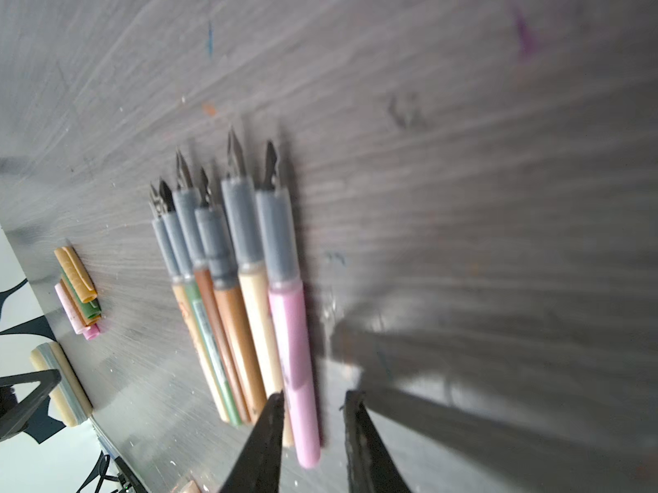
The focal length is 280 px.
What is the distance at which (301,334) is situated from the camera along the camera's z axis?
9.4 centimetres

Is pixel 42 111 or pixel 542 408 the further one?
pixel 42 111

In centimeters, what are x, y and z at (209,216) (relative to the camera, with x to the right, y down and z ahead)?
(-4.4, -1.0, 10.0)

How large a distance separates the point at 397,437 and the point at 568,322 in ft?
0.210

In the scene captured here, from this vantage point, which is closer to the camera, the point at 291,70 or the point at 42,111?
the point at 291,70

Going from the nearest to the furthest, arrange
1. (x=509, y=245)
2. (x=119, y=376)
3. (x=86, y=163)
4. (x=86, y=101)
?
(x=509, y=245)
(x=86, y=101)
(x=86, y=163)
(x=119, y=376)

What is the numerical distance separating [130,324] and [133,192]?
134mm

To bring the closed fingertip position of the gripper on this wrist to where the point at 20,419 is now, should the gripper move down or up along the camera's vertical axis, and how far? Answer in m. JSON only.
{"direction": "down", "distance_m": 0.138}

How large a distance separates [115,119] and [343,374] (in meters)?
0.156

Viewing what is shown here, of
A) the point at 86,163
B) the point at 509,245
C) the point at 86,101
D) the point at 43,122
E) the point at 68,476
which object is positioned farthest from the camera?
the point at 68,476

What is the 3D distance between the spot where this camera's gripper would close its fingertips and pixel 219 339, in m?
0.053

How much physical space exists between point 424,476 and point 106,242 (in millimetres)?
234

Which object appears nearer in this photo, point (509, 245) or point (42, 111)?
point (509, 245)

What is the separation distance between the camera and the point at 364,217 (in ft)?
0.248

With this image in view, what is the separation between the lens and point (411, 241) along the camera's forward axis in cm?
7.1

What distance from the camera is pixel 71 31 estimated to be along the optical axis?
5.22 inches

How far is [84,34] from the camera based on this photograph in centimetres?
12.6

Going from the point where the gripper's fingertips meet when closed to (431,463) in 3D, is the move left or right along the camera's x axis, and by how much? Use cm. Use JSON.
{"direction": "right", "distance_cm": 3.8}

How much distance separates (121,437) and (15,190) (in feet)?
1.306

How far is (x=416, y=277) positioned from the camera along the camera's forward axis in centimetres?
7.3

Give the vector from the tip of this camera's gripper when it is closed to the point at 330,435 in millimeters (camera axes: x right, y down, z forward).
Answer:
(6, 23, 21)

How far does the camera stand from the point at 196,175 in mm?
111

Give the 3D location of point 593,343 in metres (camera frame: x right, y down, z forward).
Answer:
(0.052, 0.018, 0.057)

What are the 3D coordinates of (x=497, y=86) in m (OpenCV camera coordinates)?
(0.031, -0.028, 0.053)

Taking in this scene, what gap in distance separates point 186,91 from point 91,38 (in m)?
0.074

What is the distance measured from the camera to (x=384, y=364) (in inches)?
3.46

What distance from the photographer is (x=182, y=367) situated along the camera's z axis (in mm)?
188
